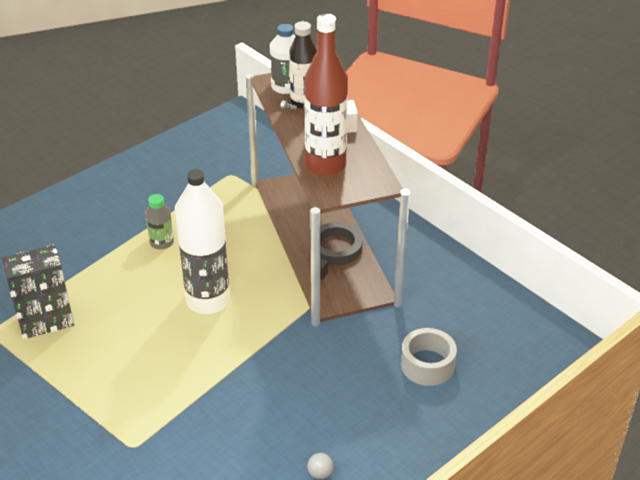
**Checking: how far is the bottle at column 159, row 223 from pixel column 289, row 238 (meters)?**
0.27 m

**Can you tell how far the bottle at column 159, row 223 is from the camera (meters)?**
2.16 m

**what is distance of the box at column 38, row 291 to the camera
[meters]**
1.96 m

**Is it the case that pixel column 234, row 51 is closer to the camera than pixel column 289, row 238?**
no

